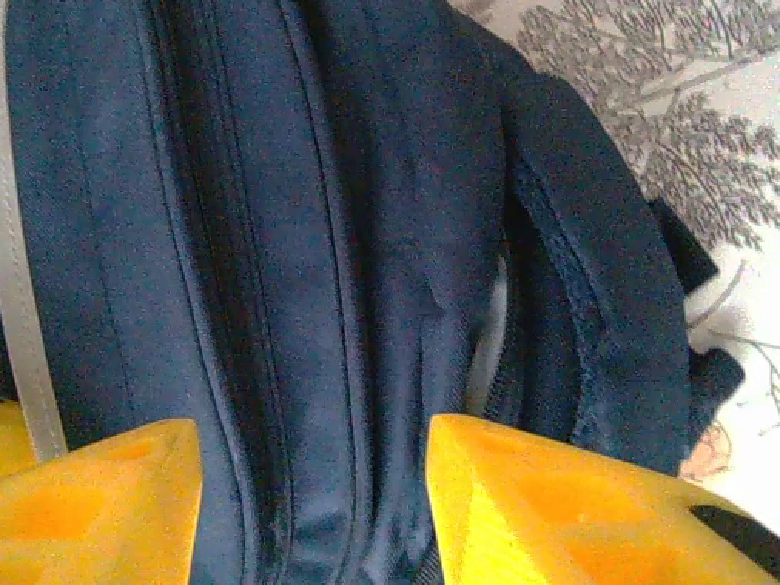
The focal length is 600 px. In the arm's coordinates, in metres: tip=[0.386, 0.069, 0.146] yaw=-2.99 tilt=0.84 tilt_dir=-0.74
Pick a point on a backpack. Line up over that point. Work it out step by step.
Backpack: pixel (215, 176)
Where the gripper would land: (464, 399)
Error right in the image ≈ -0.047 m
Error up in the image ≈ 0.056 m
Image right, in the arm's axes = (cos(yaw), sin(yaw)) = (cos(-2.99), sin(-2.99)) = (-0.989, -0.151)
Image up, in the arm's axes = (-sin(yaw), cos(yaw)) = (0.151, -0.989)
Move = error right × image right + error up × image up = -0.047 × (-0.989, -0.151) + 0.056 × (0.151, -0.989) = (0.055, -0.048) m
Goal = tip + move = (0.386, 0.069) + (0.055, -0.048) = (0.441, 0.021) m
Length of the move = √(0.055² + (-0.048)²) = 0.073 m
Already lined up (within 0.02 m)? 0.073 ≥ 0.02, so no
